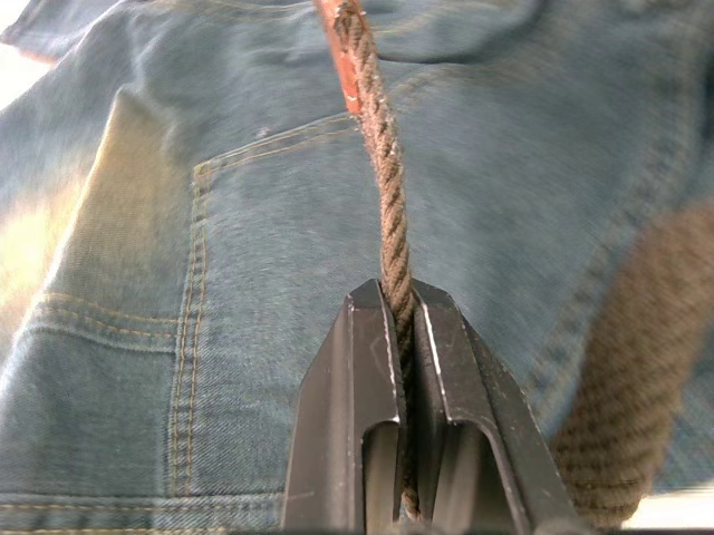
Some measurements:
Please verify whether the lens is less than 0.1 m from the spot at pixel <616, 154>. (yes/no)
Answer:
no
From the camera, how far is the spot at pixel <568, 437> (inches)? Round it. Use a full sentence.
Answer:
The range from the camera to the spot at pixel <568, 437> is 4 in.
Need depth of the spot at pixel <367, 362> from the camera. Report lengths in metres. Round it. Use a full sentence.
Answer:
From the lens, the spot at pixel <367, 362> is about 0.07 m away.
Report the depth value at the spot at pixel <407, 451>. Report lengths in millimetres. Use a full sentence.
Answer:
The spot at pixel <407, 451> has a depth from the camera of 72 mm.
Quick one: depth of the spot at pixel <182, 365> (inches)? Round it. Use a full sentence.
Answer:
The range from the camera to the spot at pixel <182, 365> is 6 in.
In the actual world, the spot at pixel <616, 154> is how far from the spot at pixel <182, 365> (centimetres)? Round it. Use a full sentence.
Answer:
The spot at pixel <616, 154> and the spot at pixel <182, 365> sit about 16 cm from each other.
